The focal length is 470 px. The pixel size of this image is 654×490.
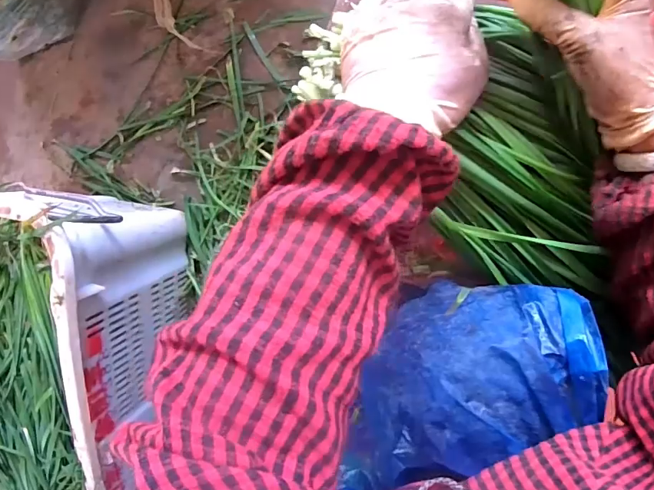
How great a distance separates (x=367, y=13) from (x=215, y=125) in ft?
1.785

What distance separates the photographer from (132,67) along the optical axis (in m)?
0.811

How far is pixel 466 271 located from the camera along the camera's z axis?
0.385 meters

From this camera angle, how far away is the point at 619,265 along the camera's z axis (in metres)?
0.264

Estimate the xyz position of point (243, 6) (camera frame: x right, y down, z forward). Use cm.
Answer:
(-15.9, -41.2, 73.8)

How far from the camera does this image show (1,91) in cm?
90.6

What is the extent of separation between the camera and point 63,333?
47.8 cm

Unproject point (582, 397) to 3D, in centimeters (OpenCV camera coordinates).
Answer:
(15.9, 9.6, 25.6)

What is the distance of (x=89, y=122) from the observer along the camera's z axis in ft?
2.867

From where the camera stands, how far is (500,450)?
279 mm

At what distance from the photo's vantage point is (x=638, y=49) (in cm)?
20.5

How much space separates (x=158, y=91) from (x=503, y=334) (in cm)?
75.2

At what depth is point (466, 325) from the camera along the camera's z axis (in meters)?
0.285

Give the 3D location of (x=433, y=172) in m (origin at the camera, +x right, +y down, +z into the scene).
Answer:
(0.057, -0.039, 0.249)

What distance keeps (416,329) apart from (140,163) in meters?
0.711
